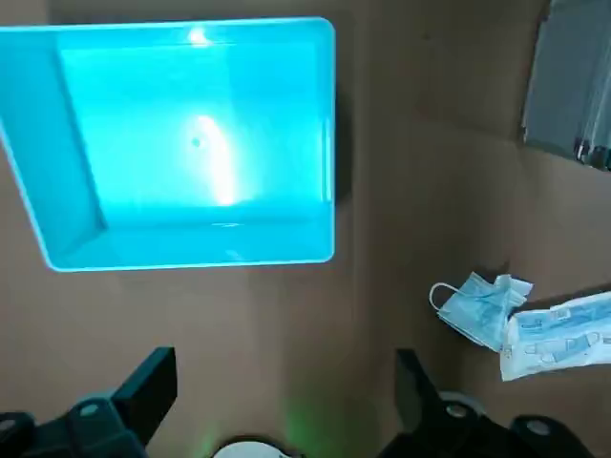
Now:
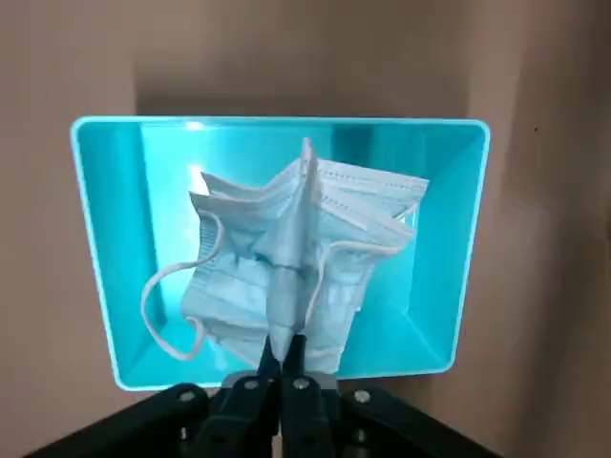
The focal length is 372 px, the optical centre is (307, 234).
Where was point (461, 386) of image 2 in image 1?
[381, 292]
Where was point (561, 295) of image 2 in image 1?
[471, 204]
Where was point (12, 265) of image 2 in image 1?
out of view
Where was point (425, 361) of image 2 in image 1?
[312, 252]
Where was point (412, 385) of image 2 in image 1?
[334, 290]
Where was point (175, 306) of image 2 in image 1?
[112, 214]
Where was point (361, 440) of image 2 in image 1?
on the gripper
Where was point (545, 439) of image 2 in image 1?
[469, 345]
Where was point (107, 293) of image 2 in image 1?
[28, 187]
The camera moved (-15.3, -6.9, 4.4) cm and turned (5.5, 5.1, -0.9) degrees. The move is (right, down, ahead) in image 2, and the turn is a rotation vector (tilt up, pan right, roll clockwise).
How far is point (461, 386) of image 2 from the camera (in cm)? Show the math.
Same point in image 1: (381, 292)
Lens distortion: small
With the camera's turn undone = (381, 292) rotated by (-5.5, -5.1, 0.9) degrees = (347, 329)
Disparity in x = 347 − 461 = -114 px
Pixels from centre = 347 − 307 = 40 px
Depth = (focal length × move right − pixels from centre × move ahead) / disparity = (372 × (-15.3) − 40 × 4.4) / (-114) = (-5691.6 − 176) / (-114) = -5867.6 / (-114) = 51.5 cm
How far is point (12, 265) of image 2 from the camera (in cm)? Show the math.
Same point in image 1: out of view, so can't triangulate
Depth by eye ≈ 39.1 cm
